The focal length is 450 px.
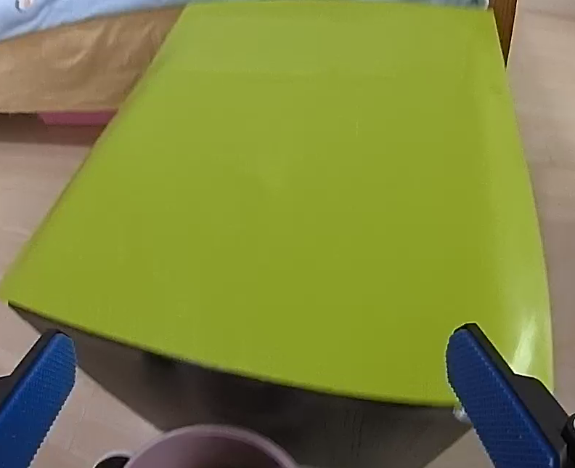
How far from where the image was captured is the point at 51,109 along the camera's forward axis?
0.980 meters

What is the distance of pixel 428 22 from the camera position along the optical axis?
1.828 feet

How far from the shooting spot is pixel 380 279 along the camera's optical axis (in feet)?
1.055

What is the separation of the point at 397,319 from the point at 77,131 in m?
1.144

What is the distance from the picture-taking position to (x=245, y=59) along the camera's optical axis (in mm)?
535

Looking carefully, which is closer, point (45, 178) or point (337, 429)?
point (337, 429)

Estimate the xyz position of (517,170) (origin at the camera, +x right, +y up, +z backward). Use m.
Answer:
(0.220, 0.057, -0.383)

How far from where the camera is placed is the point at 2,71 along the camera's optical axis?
906 mm

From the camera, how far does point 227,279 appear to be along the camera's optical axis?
33.4 centimetres

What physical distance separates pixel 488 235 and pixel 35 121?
1.349 m

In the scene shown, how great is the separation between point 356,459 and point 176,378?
0.793ft

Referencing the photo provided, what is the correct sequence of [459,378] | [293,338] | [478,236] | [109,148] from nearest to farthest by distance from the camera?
1. [459,378]
2. [293,338]
3. [478,236]
4. [109,148]

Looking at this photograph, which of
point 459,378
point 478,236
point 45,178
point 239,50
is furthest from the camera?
point 45,178

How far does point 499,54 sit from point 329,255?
0.387 meters

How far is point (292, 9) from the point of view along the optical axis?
0.619m

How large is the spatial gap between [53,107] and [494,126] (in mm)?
992

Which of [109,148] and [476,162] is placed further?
[109,148]

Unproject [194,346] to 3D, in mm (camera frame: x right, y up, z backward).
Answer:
(-64, -79, -301)

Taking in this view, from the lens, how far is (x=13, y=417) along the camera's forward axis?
73 mm

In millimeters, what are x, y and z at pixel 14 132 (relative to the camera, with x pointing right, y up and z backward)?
(-861, 313, -1200)

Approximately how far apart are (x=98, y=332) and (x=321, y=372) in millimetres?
169

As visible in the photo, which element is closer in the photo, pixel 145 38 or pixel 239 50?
pixel 239 50

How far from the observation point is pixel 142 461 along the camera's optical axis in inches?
16.21
